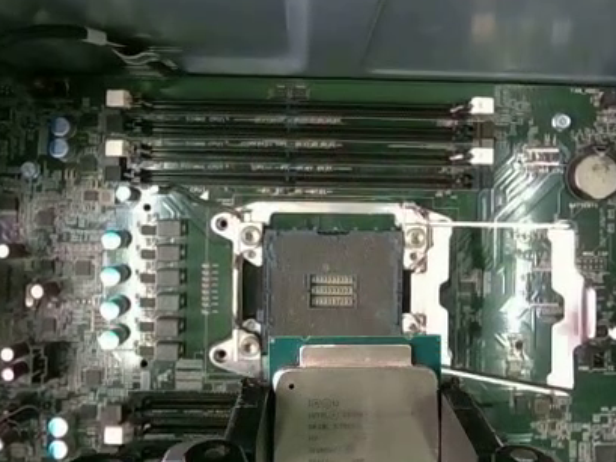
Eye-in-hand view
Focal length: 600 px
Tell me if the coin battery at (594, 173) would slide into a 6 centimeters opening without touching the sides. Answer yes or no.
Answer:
Yes
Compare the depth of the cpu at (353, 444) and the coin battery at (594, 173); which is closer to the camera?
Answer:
cpu
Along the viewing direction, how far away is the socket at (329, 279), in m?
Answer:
0.25
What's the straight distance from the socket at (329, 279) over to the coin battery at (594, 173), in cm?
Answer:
12
